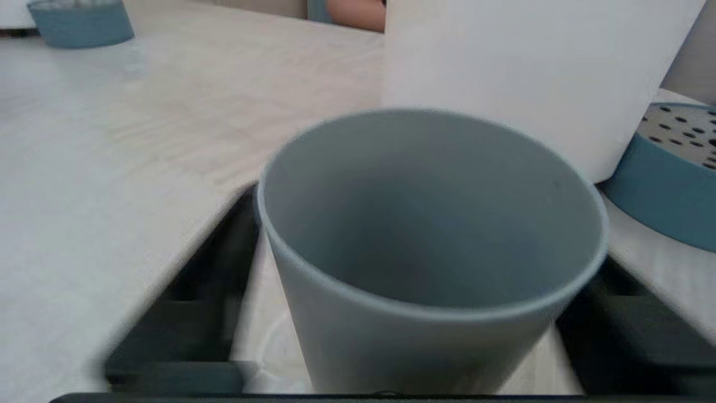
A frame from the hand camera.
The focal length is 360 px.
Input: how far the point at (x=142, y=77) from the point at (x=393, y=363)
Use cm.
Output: 53.7 centimeters
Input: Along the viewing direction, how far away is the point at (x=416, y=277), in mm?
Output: 148 millimeters
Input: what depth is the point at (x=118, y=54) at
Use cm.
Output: 55.2 centimeters
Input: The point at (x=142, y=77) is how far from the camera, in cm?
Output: 47.6 centimeters
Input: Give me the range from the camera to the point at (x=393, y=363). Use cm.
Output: 7.0 centimeters
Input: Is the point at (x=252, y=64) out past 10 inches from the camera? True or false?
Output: True
